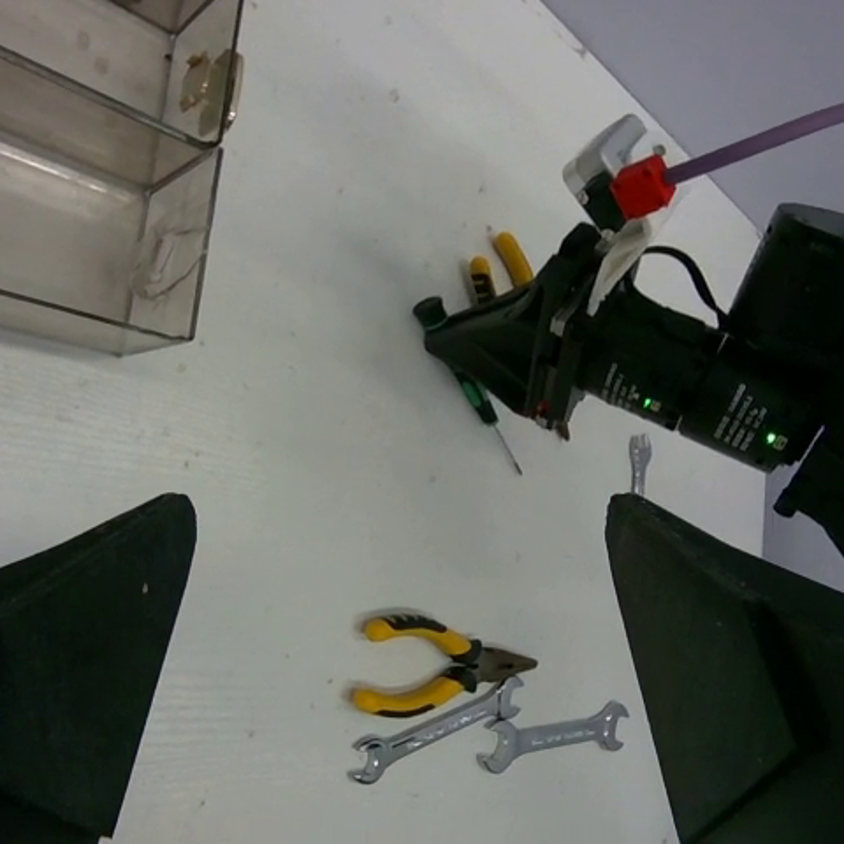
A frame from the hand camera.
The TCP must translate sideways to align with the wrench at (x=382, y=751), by 1.9 cm to the left.
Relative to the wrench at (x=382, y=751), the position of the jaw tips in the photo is higher.
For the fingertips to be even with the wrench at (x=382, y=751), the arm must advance 2.4 cm.
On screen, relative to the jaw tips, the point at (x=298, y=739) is lower.
